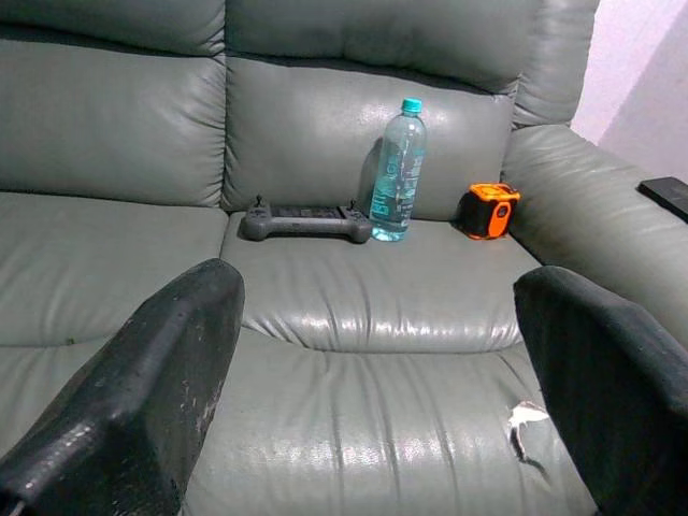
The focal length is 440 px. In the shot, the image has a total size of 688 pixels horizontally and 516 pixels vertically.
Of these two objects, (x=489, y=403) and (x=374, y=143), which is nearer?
(x=489, y=403)

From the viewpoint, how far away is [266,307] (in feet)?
1.817

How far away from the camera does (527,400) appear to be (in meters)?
0.497

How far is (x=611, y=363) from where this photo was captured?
67 millimetres

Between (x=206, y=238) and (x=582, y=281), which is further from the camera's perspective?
(x=206, y=238)

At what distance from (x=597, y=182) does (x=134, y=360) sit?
0.846 metres

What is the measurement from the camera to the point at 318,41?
2.424 feet

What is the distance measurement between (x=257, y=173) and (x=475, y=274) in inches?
15.94

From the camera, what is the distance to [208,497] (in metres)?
0.376

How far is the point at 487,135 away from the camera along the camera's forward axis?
0.836 m

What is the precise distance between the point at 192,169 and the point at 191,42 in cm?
20.9

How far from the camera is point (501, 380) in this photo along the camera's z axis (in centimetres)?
52.3

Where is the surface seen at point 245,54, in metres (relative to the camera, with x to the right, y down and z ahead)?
(-0.171, -0.343, 0.750)

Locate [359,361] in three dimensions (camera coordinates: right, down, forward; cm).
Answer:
(1.7, 12.7, 50.9)

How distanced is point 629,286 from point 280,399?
50.2 centimetres

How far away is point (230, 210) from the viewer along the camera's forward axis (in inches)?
30.81

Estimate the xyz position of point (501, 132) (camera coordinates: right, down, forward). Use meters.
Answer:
(0.308, -0.236, 0.855)

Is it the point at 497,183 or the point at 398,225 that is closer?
the point at 398,225

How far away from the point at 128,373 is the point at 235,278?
0.123 feet

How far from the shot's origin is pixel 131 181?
28.38 inches

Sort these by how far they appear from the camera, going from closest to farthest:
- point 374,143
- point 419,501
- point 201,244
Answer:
point 419,501
point 201,244
point 374,143

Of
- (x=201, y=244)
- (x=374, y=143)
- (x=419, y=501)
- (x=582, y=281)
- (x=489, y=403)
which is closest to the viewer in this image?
(x=582, y=281)

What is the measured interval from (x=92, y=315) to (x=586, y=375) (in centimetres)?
55.1
